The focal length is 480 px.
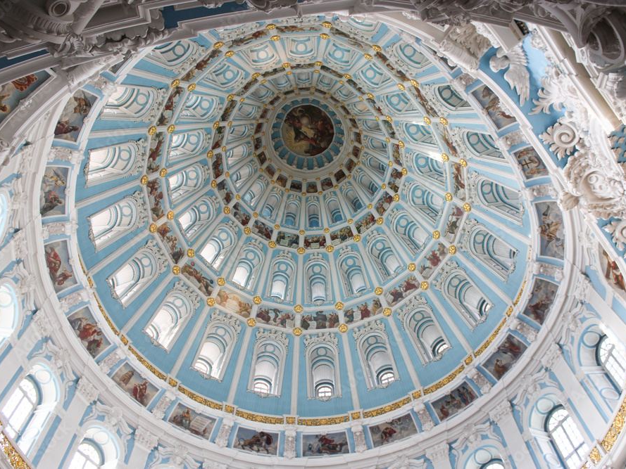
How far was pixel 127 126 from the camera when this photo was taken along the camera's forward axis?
21590 mm

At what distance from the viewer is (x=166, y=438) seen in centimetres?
2033

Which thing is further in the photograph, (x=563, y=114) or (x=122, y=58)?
(x=563, y=114)

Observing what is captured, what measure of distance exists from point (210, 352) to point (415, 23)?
19.5m

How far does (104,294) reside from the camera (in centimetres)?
2156

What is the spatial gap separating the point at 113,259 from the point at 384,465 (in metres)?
15.1

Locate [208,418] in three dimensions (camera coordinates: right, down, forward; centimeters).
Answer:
(-474, 841, 2213)

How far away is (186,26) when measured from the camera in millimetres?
8530

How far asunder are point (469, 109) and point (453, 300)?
35.4 ft

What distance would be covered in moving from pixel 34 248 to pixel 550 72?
672 inches

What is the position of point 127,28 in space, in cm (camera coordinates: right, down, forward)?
(-294, -328, 774)

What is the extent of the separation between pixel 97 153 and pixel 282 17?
16007 mm

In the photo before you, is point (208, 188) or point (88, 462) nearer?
point (88, 462)

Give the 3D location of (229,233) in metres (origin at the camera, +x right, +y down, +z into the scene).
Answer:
(-5.22, -0.04, 30.28)

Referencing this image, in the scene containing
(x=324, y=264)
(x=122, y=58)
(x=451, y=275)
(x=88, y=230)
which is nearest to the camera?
(x=122, y=58)

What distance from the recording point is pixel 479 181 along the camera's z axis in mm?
23048

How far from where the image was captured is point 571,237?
1648 cm

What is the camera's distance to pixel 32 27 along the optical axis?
21.5 ft

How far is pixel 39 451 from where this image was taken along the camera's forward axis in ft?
51.8

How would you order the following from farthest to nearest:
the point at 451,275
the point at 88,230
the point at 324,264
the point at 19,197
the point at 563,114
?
1. the point at 324,264
2. the point at 451,275
3. the point at 88,230
4. the point at 19,197
5. the point at 563,114

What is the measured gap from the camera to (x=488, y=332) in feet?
73.3

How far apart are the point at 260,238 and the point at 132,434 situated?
14.8 metres

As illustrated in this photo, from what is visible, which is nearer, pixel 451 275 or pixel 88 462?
pixel 88 462
